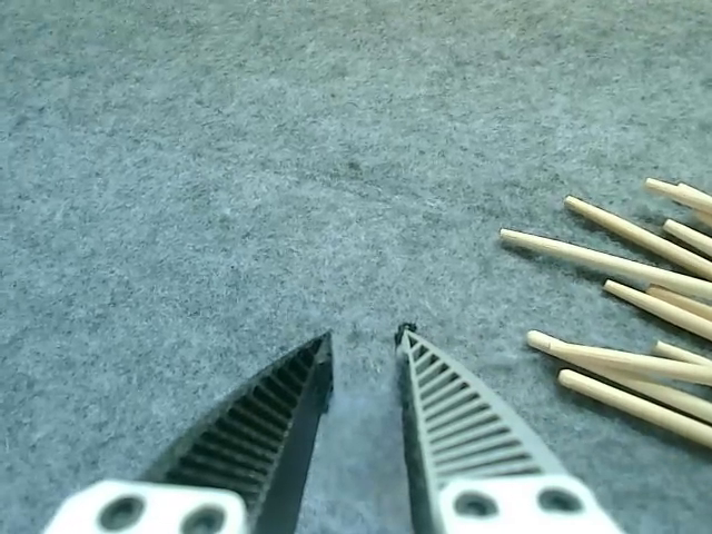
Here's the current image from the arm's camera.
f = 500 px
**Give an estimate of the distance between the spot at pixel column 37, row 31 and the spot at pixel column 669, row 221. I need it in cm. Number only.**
39.4

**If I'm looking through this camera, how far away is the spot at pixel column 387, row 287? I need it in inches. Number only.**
7.8

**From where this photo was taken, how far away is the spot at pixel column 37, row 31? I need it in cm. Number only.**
34.1

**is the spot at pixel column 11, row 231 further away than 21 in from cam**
No

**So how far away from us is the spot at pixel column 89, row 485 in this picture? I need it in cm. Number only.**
18.0

